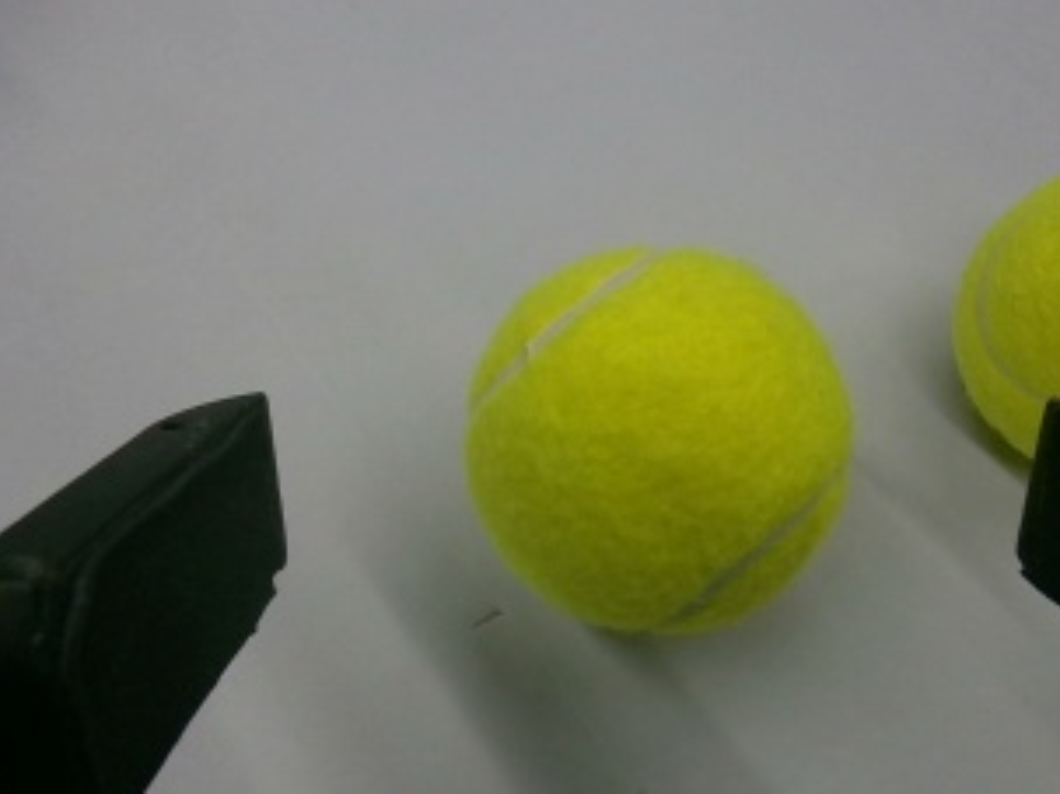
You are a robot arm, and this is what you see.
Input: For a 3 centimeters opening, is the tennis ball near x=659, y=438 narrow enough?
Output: No
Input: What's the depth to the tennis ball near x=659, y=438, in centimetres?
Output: 10.3 centimeters
